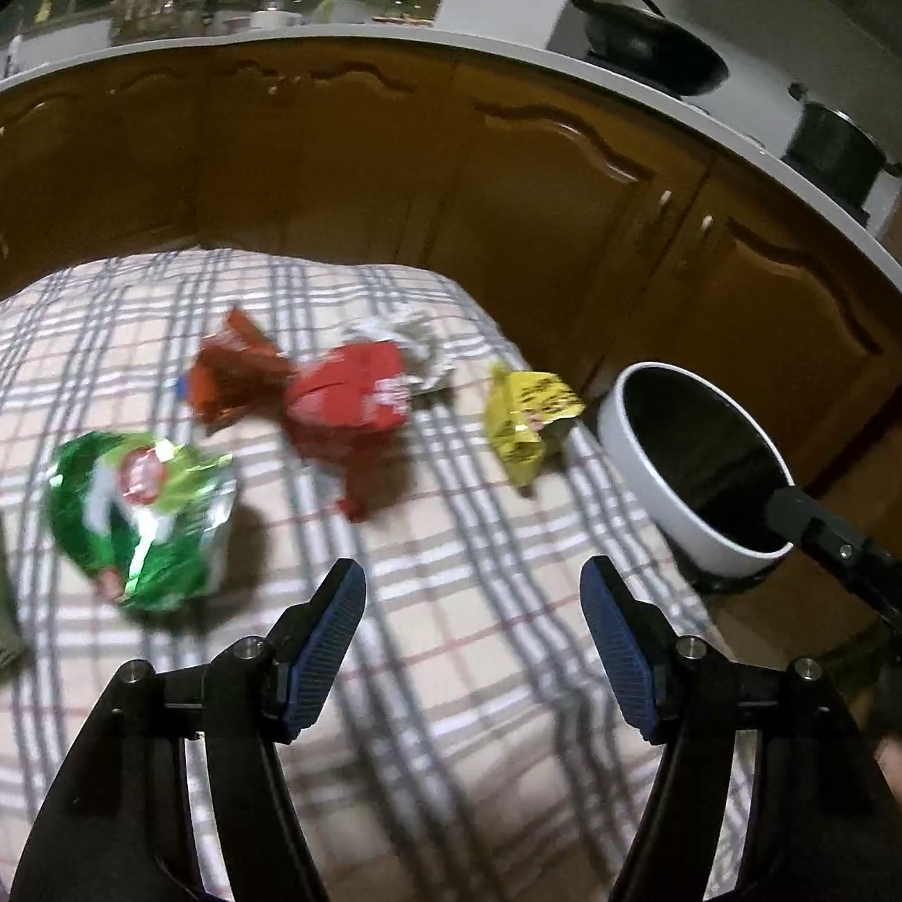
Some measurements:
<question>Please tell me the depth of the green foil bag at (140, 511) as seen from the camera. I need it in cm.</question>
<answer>12.7 cm</answer>
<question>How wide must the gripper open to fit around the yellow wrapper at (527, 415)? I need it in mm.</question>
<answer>50 mm</answer>
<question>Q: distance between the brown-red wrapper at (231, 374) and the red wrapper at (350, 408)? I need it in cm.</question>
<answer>8.6 cm</answer>
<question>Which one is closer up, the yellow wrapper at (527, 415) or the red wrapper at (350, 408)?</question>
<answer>The red wrapper</answer>
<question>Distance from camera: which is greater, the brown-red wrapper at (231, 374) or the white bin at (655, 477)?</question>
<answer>The white bin</answer>
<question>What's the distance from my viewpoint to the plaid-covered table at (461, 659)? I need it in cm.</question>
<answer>16.5 cm</answer>
